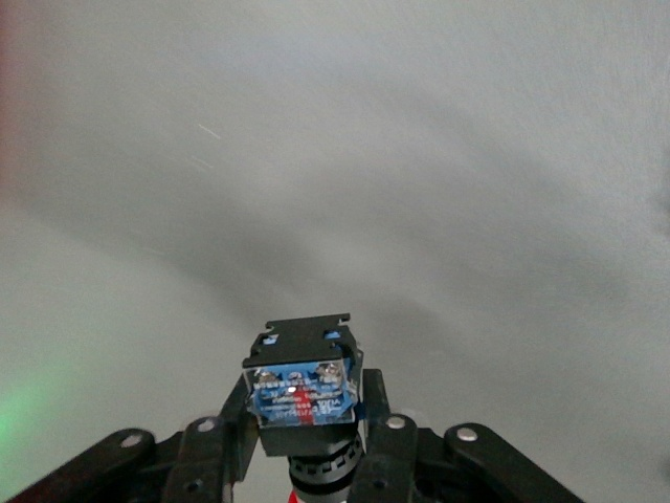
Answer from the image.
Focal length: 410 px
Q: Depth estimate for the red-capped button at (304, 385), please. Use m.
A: ~0.136 meters
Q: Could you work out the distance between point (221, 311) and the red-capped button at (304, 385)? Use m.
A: ~0.140 meters
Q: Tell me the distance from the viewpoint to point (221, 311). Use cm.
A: ~26.1 centimeters
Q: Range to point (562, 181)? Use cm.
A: ~18.7 centimeters
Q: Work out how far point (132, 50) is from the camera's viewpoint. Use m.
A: ~0.197 meters
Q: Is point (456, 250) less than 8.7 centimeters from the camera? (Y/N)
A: N
